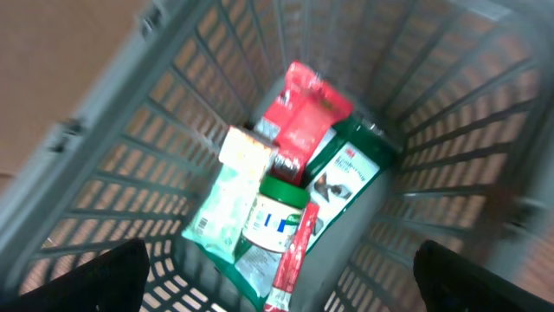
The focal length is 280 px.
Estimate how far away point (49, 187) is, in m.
0.197
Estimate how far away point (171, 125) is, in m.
0.281
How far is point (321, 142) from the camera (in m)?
0.419
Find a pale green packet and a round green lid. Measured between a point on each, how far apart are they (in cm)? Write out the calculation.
Pale green packet: pixel (214, 228), depth: about 38.6 cm
Round green lid: pixel (275, 189), depth: about 34.3 cm
Offset across the image: about 10.3 cm
Depth offset = 38.6 - 34.3 = 4.3 cm
Straight-line distance = sqrt(offset across the image^2 + depth offset^2) = sqrt(10.3^2 + 4.3^2) = 11.2 cm
